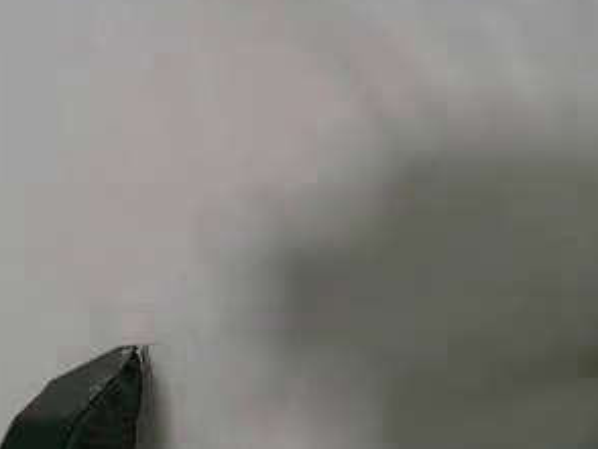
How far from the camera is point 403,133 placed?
0.109 m

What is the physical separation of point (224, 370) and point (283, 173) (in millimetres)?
27

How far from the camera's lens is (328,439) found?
105 mm

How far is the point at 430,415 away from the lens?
0.104m

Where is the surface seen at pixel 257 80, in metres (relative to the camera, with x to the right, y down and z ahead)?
(-0.005, -0.019, 0.111)

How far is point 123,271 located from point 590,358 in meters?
0.062

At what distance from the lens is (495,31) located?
10.8 centimetres

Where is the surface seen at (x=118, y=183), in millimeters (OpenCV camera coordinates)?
(-24, -5, 110)

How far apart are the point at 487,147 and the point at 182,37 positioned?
0.043 meters

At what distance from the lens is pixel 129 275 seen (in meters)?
0.109

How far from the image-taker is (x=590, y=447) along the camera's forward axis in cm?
10.1

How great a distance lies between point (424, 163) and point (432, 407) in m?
0.032

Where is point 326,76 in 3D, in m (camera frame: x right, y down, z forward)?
(0.004, -0.020, 0.110)

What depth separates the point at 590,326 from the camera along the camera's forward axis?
4.17 inches

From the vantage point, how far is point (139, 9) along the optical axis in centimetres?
11.4

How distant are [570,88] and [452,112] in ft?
0.050

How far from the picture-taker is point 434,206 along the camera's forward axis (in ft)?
0.356
